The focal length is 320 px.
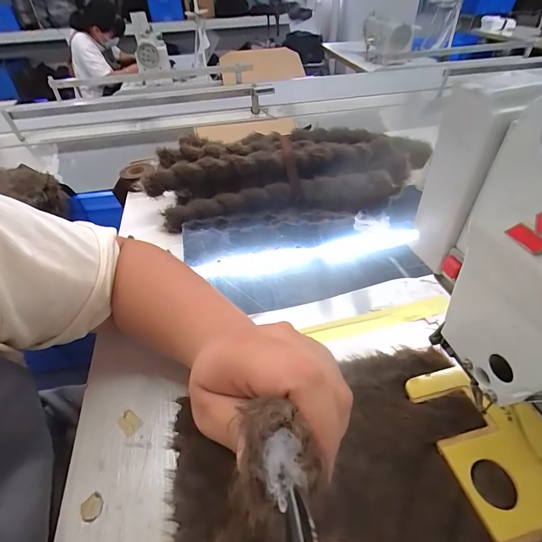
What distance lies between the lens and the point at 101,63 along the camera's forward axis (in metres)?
1.88

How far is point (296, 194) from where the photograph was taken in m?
0.57

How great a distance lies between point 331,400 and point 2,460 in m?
0.26

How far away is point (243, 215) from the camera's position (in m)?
0.59

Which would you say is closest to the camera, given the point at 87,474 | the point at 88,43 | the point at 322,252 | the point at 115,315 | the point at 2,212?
the point at 2,212

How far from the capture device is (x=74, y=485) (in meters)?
0.28

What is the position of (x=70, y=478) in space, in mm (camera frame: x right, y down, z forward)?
(-181, 187, 287)

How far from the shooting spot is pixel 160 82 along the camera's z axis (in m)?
1.76

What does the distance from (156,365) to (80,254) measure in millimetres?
145

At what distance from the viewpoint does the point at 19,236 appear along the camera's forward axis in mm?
258

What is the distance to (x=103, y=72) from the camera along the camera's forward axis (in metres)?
1.85

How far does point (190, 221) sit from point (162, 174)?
9.8 cm

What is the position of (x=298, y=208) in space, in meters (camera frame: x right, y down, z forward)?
(0.050, -0.115, 0.585)

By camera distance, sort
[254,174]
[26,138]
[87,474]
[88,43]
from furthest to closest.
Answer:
1. [88,43]
2. [26,138]
3. [254,174]
4. [87,474]

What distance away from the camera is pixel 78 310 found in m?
0.31

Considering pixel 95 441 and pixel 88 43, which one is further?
pixel 88 43

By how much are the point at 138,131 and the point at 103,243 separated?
0.91m

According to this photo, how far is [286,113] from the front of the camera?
1.20 meters

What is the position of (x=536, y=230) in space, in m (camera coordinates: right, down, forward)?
(0.128, -0.019, 0.154)

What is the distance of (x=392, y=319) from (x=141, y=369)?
29.4cm

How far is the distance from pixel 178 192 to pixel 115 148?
2.145 ft

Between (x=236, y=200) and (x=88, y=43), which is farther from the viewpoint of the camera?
(x=88, y=43)

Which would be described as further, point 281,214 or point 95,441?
point 281,214
